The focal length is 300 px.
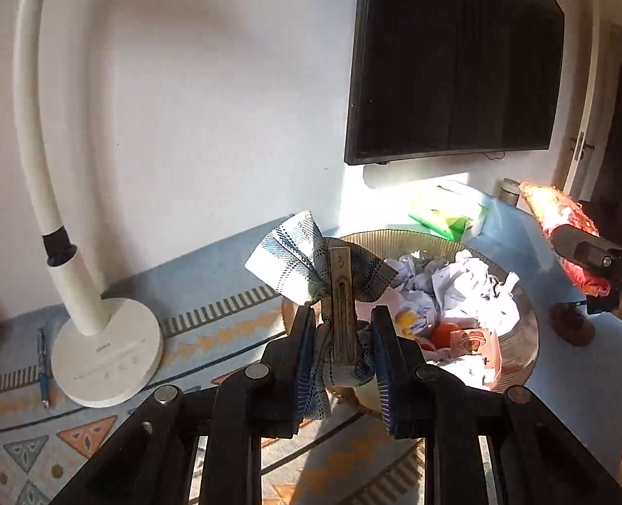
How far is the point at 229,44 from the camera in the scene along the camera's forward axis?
0.961ft

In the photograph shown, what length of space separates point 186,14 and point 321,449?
1.532ft

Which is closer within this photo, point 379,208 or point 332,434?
point 332,434

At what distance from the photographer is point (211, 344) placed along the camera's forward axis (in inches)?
12.63

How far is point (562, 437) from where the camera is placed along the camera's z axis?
0.135 feet

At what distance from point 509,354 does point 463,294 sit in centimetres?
8.3

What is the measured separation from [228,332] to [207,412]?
0.281 meters

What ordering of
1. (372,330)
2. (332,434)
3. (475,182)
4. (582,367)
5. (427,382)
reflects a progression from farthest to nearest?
1. (475,182)
2. (582,367)
3. (332,434)
4. (372,330)
5. (427,382)

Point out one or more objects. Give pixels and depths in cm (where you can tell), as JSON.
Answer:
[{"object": "bench", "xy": [585, 381]}, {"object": "plaid bow clip", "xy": [325, 273], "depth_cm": 12.9}]

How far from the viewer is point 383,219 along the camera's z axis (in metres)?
0.599

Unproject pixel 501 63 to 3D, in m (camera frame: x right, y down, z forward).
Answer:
(0.376, -0.380, 0.430)

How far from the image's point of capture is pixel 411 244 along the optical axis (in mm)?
392

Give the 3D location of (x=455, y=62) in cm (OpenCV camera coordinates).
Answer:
(21.7, -29.4, 36.0)

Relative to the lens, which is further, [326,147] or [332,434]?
[326,147]

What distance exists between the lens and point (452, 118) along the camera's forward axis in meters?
0.419

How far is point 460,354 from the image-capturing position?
0.782ft

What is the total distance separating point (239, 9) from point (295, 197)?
29.3 cm

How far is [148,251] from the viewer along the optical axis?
0.372 m
